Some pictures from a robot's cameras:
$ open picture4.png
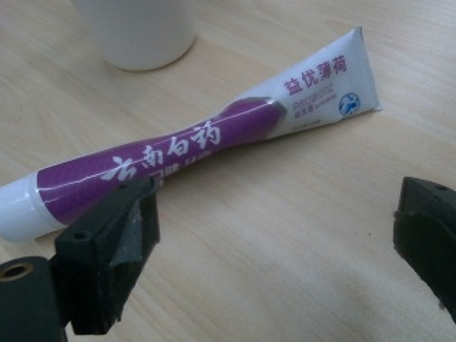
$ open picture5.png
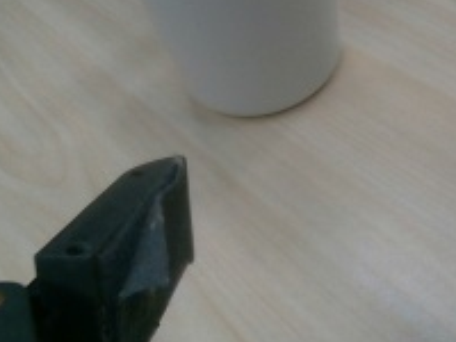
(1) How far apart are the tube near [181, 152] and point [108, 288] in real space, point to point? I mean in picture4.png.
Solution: 7.9 cm
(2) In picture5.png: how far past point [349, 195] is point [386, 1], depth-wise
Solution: 5.5 cm
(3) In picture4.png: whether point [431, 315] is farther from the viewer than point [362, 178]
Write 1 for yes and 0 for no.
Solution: 0
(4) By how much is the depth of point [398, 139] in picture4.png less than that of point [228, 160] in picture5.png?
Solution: 3.3 cm
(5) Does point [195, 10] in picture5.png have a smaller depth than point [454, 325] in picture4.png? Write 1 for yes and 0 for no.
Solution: 0
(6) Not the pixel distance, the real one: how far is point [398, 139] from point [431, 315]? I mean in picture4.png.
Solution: 8.7 cm
